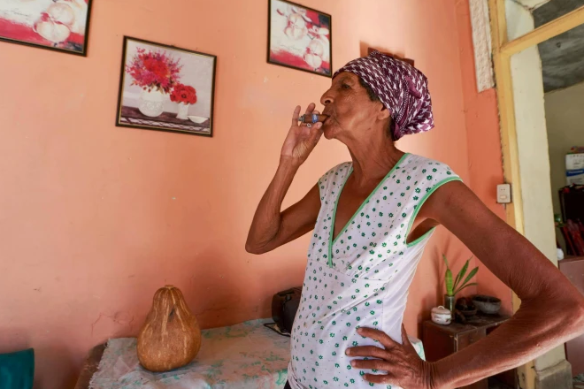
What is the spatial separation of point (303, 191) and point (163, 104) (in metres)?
0.83

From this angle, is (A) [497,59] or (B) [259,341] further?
(A) [497,59]

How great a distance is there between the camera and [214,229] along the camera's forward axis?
5.05 ft

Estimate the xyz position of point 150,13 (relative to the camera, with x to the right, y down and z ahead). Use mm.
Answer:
(-661, -848, 1467)

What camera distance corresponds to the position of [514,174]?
78.5 inches

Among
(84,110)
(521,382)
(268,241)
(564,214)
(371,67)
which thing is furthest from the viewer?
(564,214)

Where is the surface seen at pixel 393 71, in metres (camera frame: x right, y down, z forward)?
(0.29, -0.35, 0.90)

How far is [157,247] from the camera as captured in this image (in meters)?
1.42

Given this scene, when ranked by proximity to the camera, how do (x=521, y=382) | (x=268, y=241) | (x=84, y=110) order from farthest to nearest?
1. (x=521, y=382)
2. (x=84, y=110)
3. (x=268, y=241)

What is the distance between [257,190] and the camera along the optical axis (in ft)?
5.40

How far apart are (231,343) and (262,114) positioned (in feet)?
3.64

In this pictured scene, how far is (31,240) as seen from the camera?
122cm

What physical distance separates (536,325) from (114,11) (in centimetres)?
182

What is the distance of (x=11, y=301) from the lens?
1.19 m

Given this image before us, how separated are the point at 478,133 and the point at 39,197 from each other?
2.53 m

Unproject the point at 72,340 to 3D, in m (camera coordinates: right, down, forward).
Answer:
(-0.85, 0.57, 1.26)

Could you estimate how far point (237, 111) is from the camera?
5.33ft

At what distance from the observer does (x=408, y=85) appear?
90 centimetres

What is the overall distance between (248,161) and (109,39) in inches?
32.0

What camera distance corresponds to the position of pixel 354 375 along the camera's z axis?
703 mm

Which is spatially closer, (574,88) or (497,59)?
(497,59)

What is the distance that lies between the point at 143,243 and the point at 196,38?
3.33ft

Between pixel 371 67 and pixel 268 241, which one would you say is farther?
pixel 268 241
